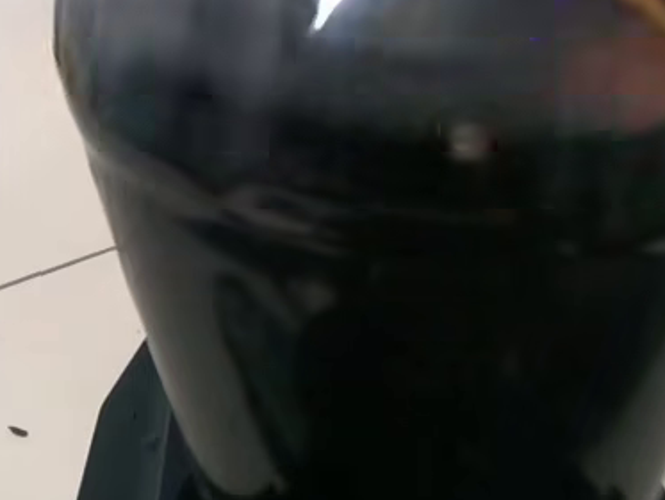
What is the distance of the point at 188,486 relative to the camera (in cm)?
5.9

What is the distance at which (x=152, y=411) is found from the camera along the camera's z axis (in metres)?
0.066

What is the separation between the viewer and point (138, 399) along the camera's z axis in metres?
0.069

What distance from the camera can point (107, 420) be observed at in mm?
70

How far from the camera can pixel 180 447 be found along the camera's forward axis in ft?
0.202

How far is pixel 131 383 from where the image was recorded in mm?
73

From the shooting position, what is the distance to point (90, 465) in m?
0.065
